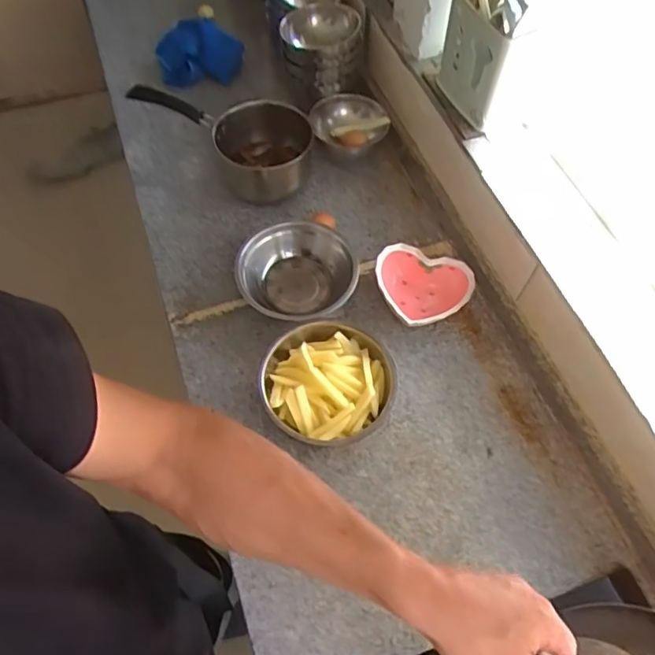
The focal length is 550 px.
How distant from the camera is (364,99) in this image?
3.295 feet

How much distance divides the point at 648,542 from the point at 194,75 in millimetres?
1154

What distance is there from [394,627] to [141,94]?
0.918 meters

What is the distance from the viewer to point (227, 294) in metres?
0.894

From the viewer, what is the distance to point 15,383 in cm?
29.4

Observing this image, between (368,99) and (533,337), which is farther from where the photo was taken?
(368,99)

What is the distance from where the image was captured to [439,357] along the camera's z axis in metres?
0.830

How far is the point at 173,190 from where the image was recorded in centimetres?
102.8

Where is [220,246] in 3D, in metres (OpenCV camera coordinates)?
(-0.179, -0.136, 0.929)

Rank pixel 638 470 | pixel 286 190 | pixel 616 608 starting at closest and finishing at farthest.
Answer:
1. pixel 616 608
2. pixel 638 470
3. pixel 286 190

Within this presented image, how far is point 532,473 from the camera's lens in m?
0.740

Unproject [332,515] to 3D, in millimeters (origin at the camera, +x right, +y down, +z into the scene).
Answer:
(4, 136, 401)

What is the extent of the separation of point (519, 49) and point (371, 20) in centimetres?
37.4

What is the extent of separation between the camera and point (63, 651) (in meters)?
0.294

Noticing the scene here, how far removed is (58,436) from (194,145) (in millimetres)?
863

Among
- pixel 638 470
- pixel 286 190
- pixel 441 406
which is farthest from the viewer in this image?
pixel 286 190

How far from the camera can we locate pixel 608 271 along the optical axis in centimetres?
79.1

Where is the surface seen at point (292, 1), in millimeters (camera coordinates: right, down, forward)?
(-67, -621, 1055)

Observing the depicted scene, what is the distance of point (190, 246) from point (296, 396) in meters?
0.362

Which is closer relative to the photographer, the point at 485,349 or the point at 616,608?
the point at 616,608

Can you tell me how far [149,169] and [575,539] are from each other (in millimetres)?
912

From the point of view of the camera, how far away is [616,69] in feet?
2.147

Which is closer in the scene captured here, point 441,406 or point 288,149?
point 441,406
